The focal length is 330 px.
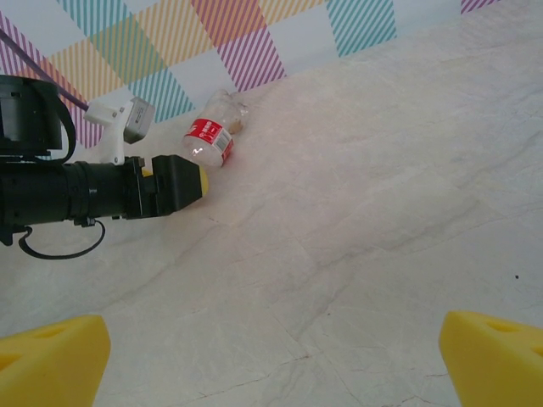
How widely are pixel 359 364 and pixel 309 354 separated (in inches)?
1.60

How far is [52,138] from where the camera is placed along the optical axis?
286 mm

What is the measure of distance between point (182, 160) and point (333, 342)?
23.1 cm

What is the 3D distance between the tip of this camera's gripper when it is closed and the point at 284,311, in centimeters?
22.0

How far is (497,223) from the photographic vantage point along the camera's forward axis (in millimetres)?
276

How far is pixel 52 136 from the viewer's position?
28.6cm

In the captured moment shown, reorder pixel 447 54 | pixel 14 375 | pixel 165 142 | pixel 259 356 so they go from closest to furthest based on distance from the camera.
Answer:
pixel 14 375
pixel 259 356
pixel 447 54
pixel 165 142

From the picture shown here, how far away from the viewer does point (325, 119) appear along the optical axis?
0.437 meters

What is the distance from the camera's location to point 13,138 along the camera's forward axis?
0.867ft

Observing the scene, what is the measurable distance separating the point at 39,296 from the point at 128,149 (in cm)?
27.3

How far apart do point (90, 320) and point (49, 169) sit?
261mm

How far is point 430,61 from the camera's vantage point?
424 millimetres

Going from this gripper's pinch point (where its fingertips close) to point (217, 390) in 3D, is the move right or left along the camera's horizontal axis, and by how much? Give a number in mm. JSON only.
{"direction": "left", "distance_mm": 44}

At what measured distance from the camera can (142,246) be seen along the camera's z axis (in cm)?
42.8

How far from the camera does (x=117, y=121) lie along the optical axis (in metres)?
0.352

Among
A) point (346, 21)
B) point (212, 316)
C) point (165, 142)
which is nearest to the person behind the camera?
point (212, 316)

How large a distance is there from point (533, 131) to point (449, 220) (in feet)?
0.412

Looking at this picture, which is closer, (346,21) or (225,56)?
(346,21)

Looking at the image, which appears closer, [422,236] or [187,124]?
[422,236]

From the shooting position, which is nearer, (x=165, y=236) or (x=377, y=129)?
(x=377, y=129)

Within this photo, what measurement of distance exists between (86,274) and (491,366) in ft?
1.541

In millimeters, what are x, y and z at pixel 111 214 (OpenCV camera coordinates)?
(-160, 11, 342)

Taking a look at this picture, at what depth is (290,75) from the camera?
20.92 inches

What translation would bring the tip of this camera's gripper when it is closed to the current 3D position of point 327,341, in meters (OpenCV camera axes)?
(0.048, 0.078, 0.181)

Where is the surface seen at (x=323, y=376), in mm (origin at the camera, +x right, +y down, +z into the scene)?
(44, 135, 260)

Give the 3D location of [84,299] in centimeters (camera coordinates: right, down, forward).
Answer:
(-22.9, 11.9, 41.3)

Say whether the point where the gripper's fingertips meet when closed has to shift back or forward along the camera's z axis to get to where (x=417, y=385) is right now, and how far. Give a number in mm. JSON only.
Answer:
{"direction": "forward", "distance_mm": 141}
